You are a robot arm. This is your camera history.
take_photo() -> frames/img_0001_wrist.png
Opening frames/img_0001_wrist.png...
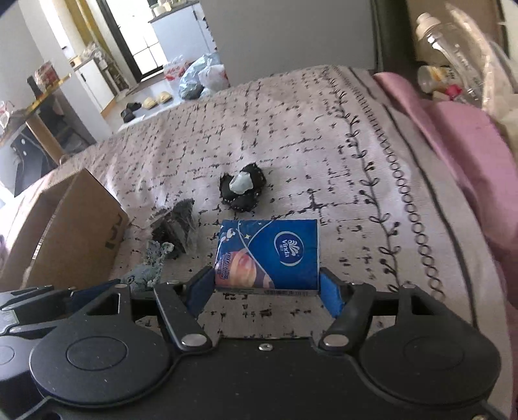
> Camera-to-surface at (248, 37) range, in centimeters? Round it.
approx. 107 cm
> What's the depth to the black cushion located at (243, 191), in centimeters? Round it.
approx. 26 cm
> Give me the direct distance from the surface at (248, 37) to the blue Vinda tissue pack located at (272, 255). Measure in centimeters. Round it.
approx. 138 cm
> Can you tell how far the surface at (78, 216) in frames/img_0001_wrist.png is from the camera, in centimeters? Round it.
approx. 20 cm
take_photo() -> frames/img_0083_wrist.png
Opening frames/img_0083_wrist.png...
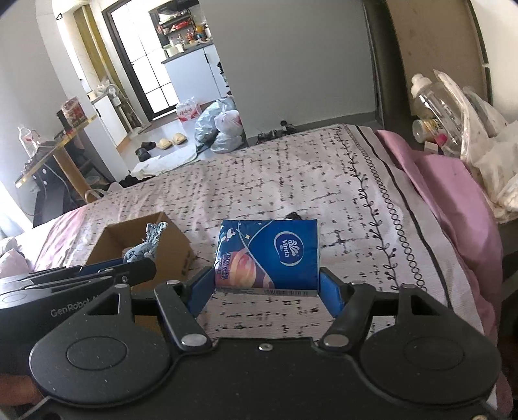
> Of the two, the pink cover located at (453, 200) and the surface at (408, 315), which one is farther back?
the pink cover located at (453, 200)
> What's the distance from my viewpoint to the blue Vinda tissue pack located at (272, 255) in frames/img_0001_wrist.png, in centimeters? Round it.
approx. 14 cm
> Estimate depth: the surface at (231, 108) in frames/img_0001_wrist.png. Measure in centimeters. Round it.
approx. 39 cm
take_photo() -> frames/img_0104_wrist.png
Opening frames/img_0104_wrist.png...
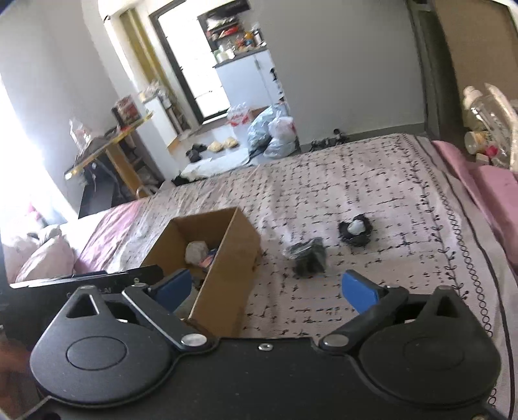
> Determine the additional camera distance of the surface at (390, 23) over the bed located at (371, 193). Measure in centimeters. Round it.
approx. 51 cm
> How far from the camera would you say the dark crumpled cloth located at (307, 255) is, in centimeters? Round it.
approx. 34 cm
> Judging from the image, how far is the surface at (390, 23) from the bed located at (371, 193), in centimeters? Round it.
approx. 130 cm
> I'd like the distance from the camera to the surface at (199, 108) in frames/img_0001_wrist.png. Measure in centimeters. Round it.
approx. 43 cm
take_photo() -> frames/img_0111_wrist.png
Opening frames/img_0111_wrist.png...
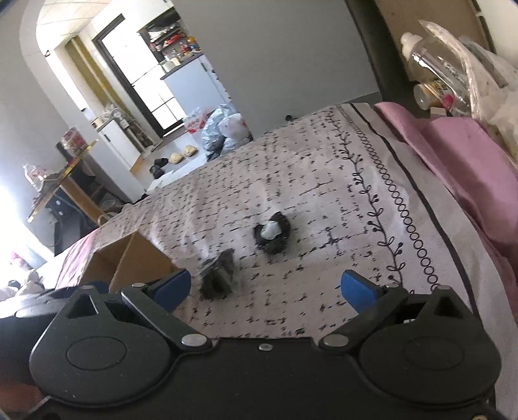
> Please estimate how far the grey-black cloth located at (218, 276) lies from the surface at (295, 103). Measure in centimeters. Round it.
approx. 135 cm
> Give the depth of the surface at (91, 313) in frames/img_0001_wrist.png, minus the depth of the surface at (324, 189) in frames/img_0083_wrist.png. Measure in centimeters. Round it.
-36 cm
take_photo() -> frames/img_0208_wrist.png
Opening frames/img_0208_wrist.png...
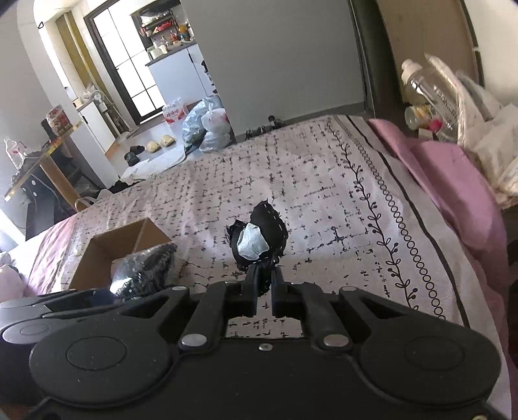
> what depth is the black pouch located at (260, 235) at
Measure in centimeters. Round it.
approx. 15 cm
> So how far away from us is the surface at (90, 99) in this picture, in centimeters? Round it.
approx. 217 cm
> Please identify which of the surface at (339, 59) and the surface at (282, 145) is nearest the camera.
the surface at (282, 145)
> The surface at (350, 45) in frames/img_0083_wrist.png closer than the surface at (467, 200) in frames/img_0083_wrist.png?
nope
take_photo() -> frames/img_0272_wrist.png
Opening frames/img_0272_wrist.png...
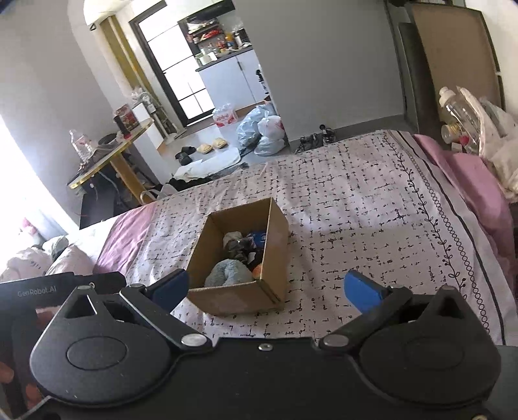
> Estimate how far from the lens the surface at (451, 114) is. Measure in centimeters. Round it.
approx. 51 cm
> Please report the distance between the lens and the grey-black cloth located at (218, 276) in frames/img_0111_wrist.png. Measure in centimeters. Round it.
approx. 28 cm
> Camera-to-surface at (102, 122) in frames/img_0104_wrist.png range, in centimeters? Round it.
approx. 149 cm
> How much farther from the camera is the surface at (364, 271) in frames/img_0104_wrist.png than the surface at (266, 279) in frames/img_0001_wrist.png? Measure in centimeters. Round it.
19 cm
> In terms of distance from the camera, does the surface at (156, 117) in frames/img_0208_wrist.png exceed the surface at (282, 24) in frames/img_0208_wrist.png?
yep
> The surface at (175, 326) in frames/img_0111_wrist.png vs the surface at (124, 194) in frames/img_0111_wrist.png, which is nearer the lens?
the surface at (175, 326) in frames/img_0111_wrist.png
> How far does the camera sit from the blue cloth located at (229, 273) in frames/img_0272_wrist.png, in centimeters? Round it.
approx. 40 cm
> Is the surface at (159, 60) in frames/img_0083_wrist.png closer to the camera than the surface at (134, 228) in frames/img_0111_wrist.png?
nope
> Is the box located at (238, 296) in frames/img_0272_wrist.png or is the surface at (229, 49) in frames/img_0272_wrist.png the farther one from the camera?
the surface at (229, 49) in frames/img_0272_wrist.png
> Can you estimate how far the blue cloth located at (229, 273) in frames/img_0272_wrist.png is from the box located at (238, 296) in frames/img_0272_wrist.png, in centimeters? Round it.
approx. 6 cm
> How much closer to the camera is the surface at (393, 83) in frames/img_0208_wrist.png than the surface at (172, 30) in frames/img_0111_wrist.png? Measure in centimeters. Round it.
163 cm
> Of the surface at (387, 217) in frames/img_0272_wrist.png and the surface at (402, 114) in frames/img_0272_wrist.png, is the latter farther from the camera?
yep
